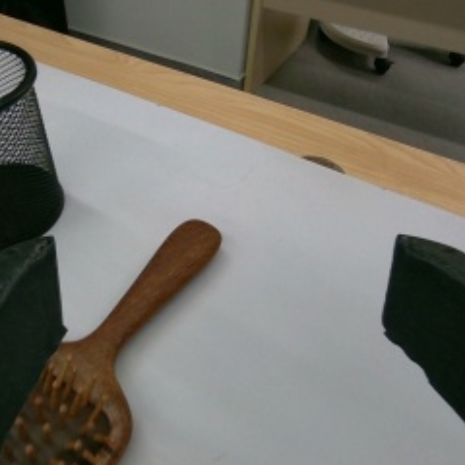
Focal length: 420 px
Determine the distance from the brown wooden paddle hairbrush at pixel (72,425) to the handle at pixel (188,247).
A: 4 in
B: 3 in
A
Before I pick it up, is the handle wider than 2 in?
A: Yes
B: No
B
